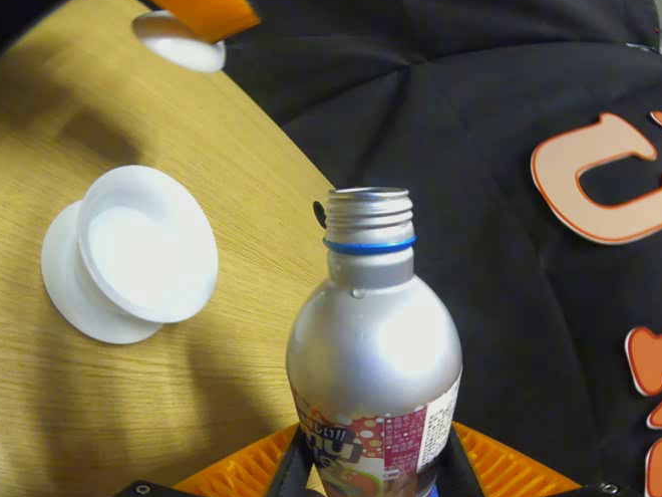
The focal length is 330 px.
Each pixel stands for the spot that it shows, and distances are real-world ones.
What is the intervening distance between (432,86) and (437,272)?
0.419m

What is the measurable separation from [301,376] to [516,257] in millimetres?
476

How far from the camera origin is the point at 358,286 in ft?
0.309

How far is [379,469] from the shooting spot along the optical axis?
89mm

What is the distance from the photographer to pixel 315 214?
0.549 m

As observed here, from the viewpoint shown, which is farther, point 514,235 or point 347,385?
point 514,235

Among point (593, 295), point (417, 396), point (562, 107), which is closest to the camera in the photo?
point (417, 396)

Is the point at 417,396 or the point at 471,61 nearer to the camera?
the point at 417,396

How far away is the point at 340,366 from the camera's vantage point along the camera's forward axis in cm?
8.6

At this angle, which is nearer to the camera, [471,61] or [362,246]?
[362,246]

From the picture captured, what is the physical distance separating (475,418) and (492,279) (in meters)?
0.253

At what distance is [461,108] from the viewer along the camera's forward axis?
548mm

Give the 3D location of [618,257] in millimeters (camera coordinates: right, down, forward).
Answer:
(425, -3, 341)

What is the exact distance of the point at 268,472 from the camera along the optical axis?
0.089 meters

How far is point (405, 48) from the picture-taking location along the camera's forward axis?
0.512 metres

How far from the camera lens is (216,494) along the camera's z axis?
2.80 inches

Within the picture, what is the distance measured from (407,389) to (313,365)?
0.096 ft

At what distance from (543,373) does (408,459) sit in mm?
391

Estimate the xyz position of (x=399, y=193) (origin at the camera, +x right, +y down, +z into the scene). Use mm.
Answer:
(20, -19, 94)

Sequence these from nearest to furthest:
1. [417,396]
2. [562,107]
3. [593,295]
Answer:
[417,396]
[593,295]
[562,107]

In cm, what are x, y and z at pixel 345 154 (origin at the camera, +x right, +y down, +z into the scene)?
(2.5, -22.1, 63.9)

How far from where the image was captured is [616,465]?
0.684 feet

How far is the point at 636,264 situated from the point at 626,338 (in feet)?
0.428
